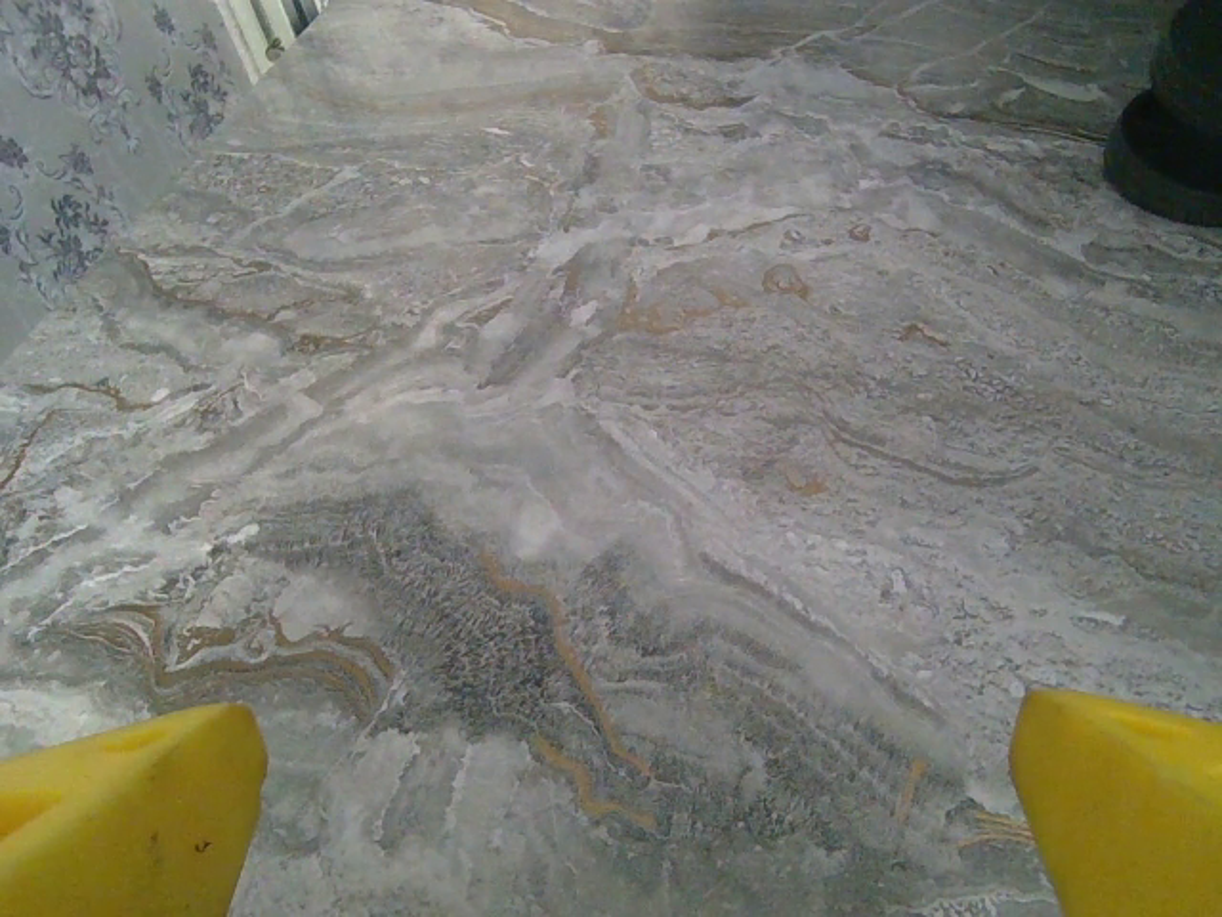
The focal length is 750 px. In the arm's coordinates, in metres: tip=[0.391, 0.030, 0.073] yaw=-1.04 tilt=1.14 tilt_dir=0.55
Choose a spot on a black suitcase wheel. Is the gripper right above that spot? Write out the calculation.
Black suitcase wheel: pixel (1163, 119)
Where the gripper would land: (645, 847)
Offset right in the image ≈ 0.157 m
Offset up in the image ≈ 0.187 m
Image right, in the arm's axes = (cos(yaw), sin(yaw)) = (cos(-1.04), sin(-1.04)) = (0.506, -0.862)
Image up, in the arm's axes = (-sin(yaw), cos(yaw)) = (0.862, 0.506)
Move = offset right × image right + offset up × image up = 0.157 × (0.506, -0.862) + 0.187 × (0.862, 0.506) = (0.241, -0.041) m
New position = tip + move = (0.391, 0.030) + (0.241, -0.041) = (0.632, -0.011) m
Distance to move = √(0.241² + (-0.041)²) = 0.244 m
Lined up (within 0.02 m)? 0.244 ≥ 0.02, so no
